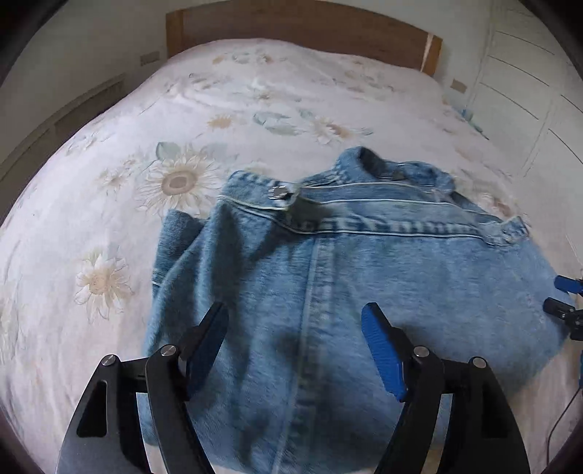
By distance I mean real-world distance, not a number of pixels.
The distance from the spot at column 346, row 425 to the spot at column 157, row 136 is 0.478 metres.
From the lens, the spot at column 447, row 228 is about 0.194 metres away.
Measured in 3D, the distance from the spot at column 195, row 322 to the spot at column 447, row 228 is 0.246 metres.
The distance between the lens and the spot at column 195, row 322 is 0.135 metres.
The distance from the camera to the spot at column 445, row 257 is 0.176 metres.
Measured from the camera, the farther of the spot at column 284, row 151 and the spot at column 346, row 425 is the spot at column 284, row 151.
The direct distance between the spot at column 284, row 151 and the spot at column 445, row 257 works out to 0.247 metres.
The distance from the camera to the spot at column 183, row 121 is 0.367 metres.
